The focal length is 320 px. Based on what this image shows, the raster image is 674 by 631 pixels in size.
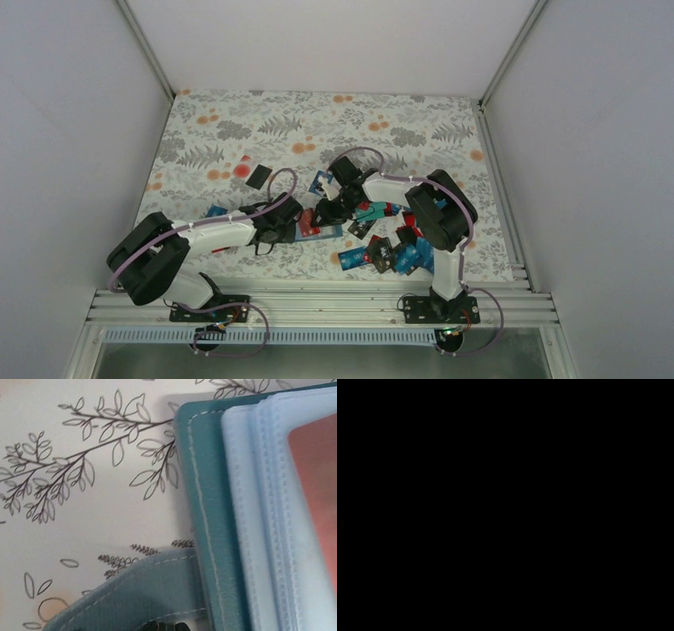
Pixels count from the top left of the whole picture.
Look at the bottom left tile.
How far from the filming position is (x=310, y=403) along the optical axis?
85 millimetres

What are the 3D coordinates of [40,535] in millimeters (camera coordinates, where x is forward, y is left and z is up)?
(92, 37, -9)

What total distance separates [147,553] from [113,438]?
0.116ft

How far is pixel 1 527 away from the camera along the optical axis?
9.0 cm

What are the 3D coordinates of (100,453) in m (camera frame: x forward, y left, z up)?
(0.094, 0.020, 0.015)

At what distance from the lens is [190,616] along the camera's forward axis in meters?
0.10

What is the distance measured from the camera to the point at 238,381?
9.9cm

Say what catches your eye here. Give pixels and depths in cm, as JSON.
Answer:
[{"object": "teal card holder", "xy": [209, 533], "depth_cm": 8.6}]

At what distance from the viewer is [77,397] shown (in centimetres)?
9.3

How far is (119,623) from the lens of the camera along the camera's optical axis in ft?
0.30

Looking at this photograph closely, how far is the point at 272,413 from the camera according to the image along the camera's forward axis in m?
0.08

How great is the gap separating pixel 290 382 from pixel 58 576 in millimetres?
91

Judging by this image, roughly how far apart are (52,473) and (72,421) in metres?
0.02

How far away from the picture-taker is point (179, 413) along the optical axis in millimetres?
88
